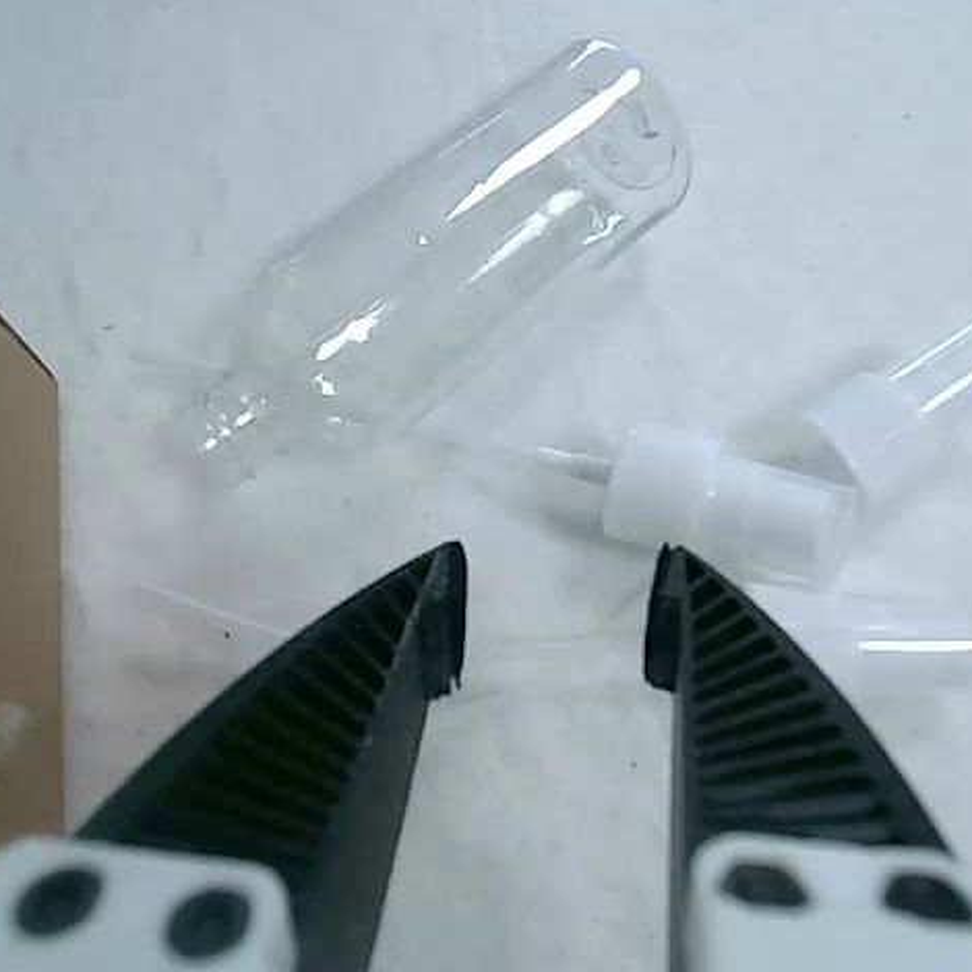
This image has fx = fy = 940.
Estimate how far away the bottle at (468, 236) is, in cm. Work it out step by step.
Actual size ≈ 14.2 cm
Opposite edges: (199, 457), (654, 85)
Size in the image = √((654 − 199)² + (457 − 85)²) = 588 px
Depth = focal length × actual size ÷ size in the image = 940 × 14.2 ÷ 588 = 22.7 cm
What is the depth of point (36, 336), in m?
0.215
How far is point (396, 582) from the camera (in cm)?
13.2
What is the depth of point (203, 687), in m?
0.184
